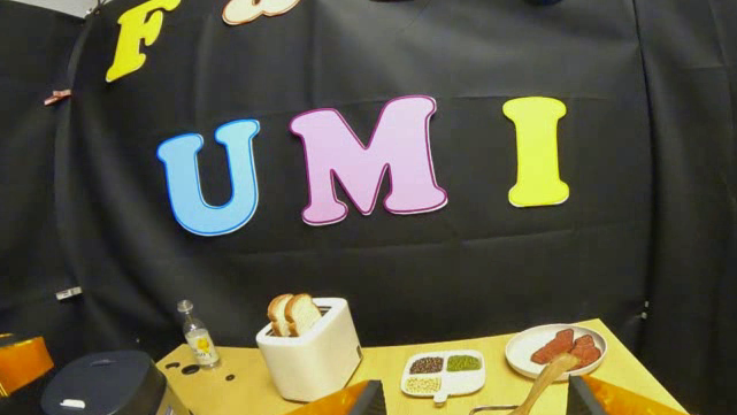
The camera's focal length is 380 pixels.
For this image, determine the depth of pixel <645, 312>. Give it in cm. 87.7cm
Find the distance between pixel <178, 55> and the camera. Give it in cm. 92.3cm
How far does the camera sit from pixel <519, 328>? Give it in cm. 89.3cm
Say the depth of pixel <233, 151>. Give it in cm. 91.9cm
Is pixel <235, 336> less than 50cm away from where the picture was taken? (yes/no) no
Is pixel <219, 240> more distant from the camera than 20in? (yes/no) yes
